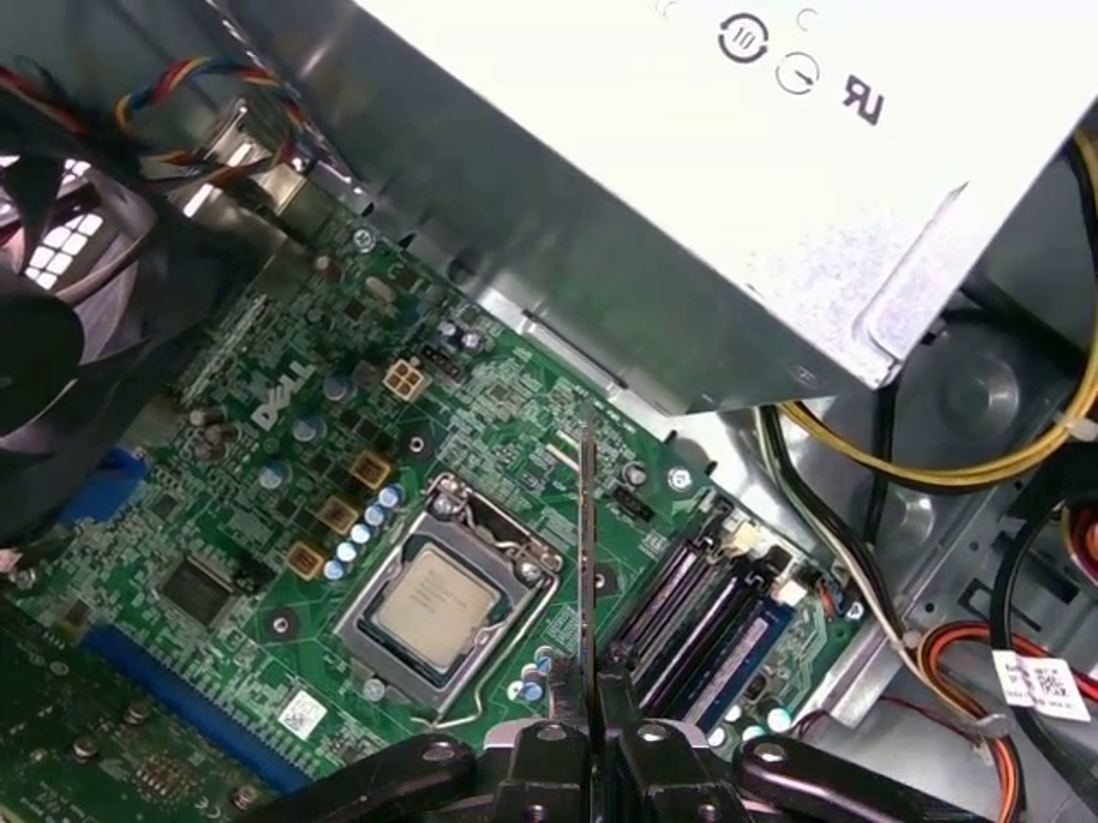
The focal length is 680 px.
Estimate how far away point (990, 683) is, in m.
0.185
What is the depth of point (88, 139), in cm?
14.5
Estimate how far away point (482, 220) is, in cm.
15.5
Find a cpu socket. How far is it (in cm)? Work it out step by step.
Pixel: (467, 575)
Edge pixels: (387, 692), (508, 517)
Size in the image = √((508 - 387)² + (692 - 517)²) = 213 px
True size ≈ 7.0 cm
Depth = focal length × true size / size in the image = 680 × 7.0 / 213 = 22.3 cm
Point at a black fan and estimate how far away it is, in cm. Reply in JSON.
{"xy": [93, 367], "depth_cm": 16.4}
